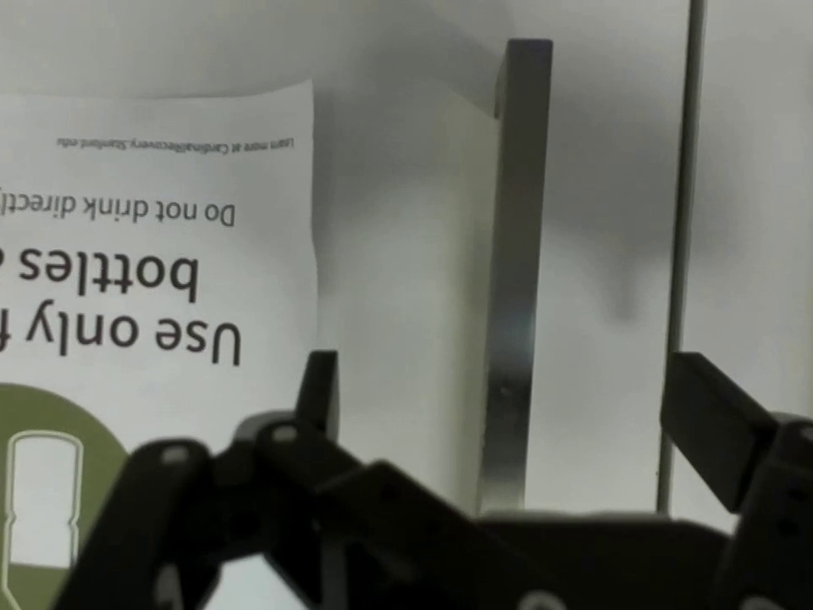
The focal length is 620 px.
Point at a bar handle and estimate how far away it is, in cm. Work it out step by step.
Pixel: (517, 253)
Endpoints: (491, 273), (538, 276)
Apparent size = sqrt((538 - 491)^2 + (276 - 273)^2) = 47 px
Actual size ≈ 1.3 cm
Depth = focal length * actual size / apparent size = 620 * 1.3 / 47 = 17.1 cm
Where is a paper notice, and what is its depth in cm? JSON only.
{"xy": [175, 283], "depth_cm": 20.0}
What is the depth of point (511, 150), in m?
0.176
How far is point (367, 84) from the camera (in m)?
0.199
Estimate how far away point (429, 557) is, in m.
0.079
